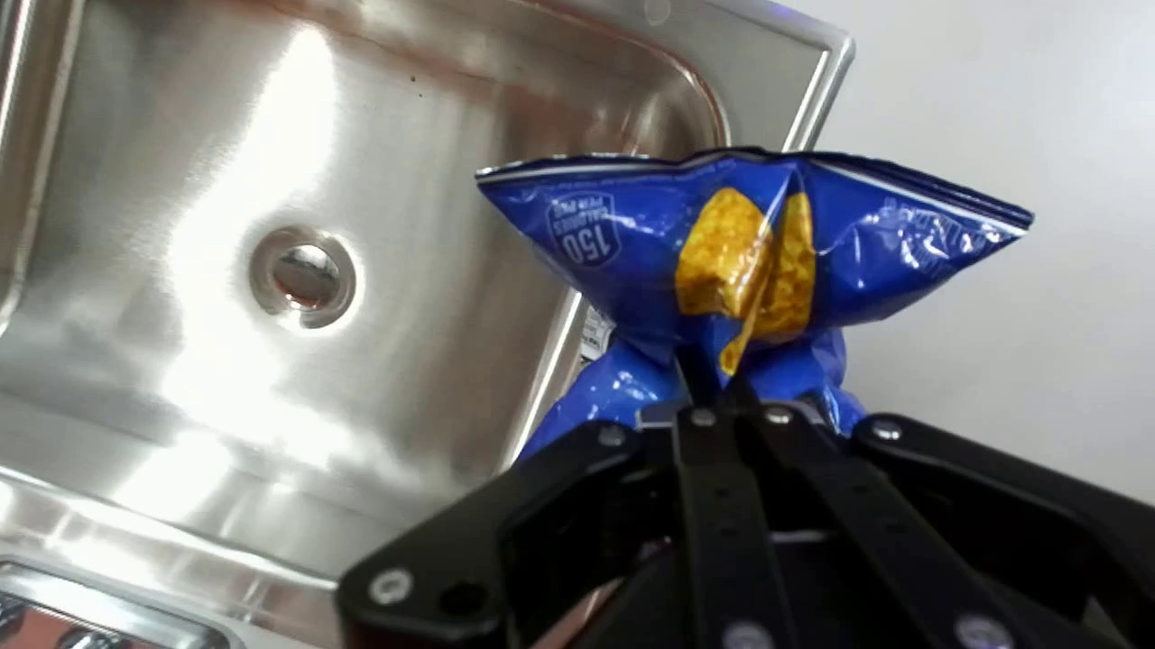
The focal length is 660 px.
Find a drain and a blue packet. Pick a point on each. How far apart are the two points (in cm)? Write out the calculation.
Drain: at (302, 280), depth ≈ 41.0 cm
Blue packet: at (735, 249), depth ≈ 13.9 cm
Difference in the image plane ≈ 20.5 cm
Depth difference = 41.0 - 13.9 = 27.1 cm
Straight-line distance = √(difference in the image plane² + depth difference²) = √(20.5² + 27.1²) = 34.0 cm
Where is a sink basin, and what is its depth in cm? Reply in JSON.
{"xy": [291, 325], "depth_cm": 41.5}
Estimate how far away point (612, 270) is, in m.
0.147
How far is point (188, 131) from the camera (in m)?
0.393
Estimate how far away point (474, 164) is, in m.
0.392
